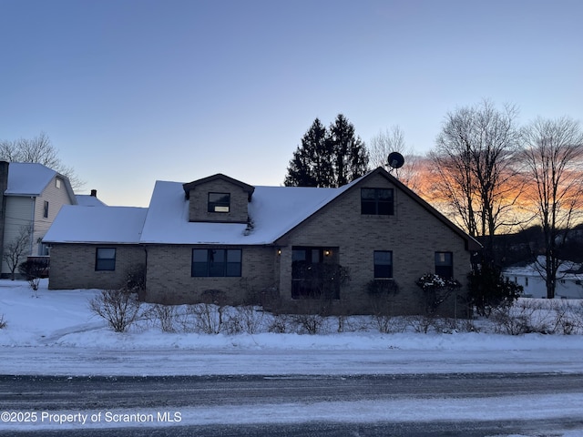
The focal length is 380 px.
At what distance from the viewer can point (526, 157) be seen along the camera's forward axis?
1353 inches

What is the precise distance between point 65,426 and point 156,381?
2164 millimetres

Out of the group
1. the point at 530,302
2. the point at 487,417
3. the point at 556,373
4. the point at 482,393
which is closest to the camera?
the point at 487,417

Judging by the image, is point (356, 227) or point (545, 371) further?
point (356, 227)

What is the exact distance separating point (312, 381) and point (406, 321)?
7.05m

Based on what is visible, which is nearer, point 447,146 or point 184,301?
point 184,301

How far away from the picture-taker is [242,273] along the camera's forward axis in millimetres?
20438

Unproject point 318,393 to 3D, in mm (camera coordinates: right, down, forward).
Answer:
(484, 3159, 6902)

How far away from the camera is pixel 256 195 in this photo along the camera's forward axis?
2470cm

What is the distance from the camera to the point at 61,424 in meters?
5.26

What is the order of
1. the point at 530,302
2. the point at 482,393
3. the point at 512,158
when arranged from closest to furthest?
the point at 482,393, the point at 530,302, the point at 512,158

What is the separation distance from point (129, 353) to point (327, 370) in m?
4.91

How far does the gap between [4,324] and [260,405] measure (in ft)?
31.6

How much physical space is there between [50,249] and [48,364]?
17.1 m

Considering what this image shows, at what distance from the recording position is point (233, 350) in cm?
1006

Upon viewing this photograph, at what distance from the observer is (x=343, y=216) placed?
1938cm

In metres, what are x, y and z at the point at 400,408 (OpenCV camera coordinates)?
(1.78, 3.11, 6.27)

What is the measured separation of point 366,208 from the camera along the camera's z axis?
19.7m

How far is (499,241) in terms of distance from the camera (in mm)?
39625

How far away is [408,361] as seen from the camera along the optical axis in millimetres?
9508

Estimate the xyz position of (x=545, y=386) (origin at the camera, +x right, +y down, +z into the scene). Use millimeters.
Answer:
(5090, 3372, 7688)

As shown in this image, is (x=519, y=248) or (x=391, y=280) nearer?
(x=391, y=280)

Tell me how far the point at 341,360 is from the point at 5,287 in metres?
22.4
